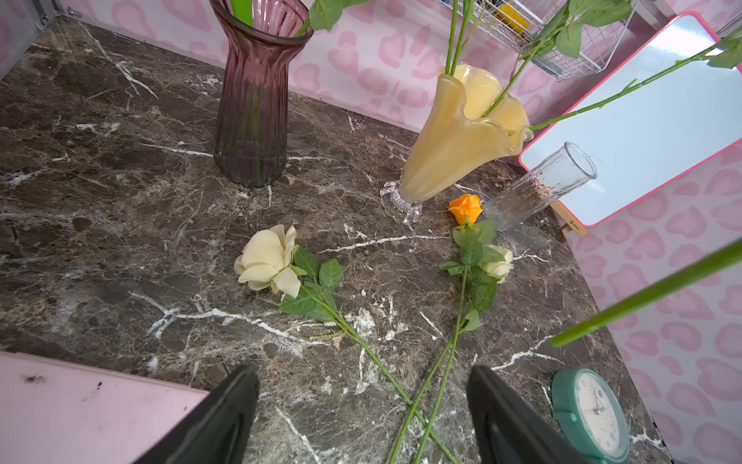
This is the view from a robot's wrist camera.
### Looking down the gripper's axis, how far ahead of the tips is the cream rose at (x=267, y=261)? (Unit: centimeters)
20

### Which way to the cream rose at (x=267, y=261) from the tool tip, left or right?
left

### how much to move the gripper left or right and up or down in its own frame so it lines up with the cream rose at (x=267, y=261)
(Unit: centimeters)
11 to the left, then 8 down

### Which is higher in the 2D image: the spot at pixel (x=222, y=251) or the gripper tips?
the spot at pixel (x=222, y=251)

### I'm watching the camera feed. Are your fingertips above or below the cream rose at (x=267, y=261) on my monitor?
below

